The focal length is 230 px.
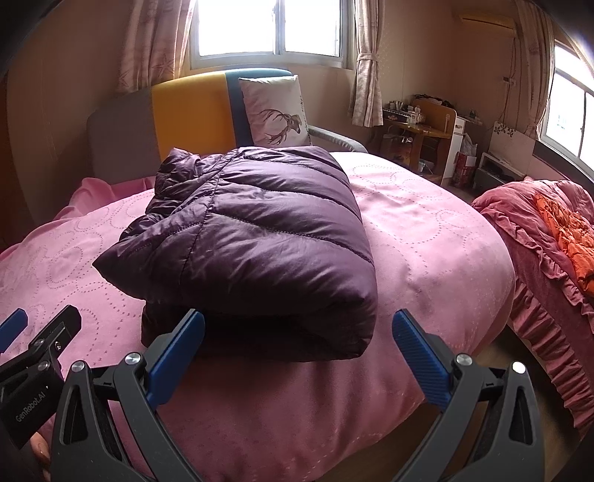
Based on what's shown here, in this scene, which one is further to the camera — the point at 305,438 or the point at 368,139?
the point at 368,139

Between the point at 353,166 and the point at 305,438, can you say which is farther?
the point at 353,166

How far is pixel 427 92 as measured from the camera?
5.574 ft

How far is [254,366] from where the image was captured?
182 mm

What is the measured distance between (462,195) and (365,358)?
7.492 ft

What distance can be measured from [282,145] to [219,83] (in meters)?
0.480

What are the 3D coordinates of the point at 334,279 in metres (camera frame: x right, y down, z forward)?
(0.023, 0.019, 0.137)

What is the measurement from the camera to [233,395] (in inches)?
6.25

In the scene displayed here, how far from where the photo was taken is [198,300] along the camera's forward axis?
5.39 inches

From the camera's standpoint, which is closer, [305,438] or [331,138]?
[305,438]

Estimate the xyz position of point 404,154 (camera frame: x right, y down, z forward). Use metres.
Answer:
(0.878, -0.768, 1.621)

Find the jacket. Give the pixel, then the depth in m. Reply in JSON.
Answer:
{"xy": [253, 237], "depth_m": 0.158}

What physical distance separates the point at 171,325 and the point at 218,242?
84mm

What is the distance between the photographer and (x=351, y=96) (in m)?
1.459

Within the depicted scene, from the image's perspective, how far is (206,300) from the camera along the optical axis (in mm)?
137

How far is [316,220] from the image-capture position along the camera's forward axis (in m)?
0.179

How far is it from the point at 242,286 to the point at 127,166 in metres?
1.115

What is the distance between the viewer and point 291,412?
0.152m
